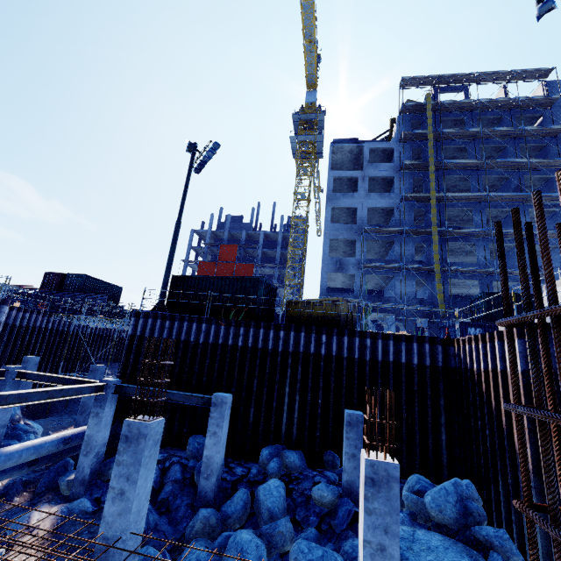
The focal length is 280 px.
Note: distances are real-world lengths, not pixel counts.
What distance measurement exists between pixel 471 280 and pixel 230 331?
25757 millimetres

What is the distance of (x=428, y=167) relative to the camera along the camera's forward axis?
3122 centimetres

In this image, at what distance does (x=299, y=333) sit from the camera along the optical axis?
44.1ft

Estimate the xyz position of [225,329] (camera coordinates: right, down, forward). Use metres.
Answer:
(-2.74, 2.43, 14.03)

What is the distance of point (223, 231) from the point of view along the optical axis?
202 feet

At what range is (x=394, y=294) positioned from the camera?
28.6m

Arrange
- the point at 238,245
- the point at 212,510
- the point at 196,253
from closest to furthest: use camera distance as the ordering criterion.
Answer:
the point at 212,510, the point at 238,245, the point at 196,253

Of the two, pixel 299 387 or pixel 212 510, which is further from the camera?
pixel 299 387

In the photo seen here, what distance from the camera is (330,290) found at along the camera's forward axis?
37812 millimetres

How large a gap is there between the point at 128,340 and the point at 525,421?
53.0 ft

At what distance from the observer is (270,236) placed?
6128 cm

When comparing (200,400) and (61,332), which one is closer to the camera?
(200,400)

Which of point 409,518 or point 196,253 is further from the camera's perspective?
point 196,253

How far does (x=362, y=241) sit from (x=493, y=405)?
23.2 m

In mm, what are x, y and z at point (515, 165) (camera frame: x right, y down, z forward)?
(24779, -12135, 29531)

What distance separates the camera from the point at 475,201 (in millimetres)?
29656

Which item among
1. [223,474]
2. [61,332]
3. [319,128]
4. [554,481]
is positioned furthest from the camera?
[319,128]

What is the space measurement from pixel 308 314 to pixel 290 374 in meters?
3.69

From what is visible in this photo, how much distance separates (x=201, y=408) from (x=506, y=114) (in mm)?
43312

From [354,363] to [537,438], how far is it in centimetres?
628

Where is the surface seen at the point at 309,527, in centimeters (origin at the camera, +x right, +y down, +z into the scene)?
(92, 775, 881)

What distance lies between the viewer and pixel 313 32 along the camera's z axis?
4372cm

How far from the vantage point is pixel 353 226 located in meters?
31.3
